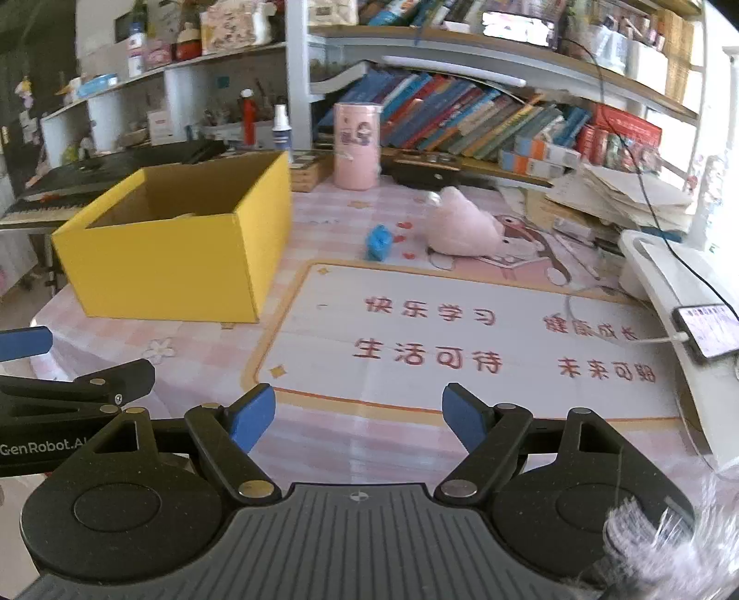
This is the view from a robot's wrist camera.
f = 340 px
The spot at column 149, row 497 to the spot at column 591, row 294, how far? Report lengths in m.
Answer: Roughly 0.48 meters.
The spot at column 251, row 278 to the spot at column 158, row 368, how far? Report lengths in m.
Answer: Roughly 0.12 meters.
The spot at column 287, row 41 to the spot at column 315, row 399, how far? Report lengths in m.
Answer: Roughly 0.68 meters.
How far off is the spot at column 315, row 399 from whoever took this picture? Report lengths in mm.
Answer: Roughly 264 millimeters.
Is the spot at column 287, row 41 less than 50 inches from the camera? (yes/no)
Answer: Yes.
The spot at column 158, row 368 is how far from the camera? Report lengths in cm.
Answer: Looks like 28 centimeters.
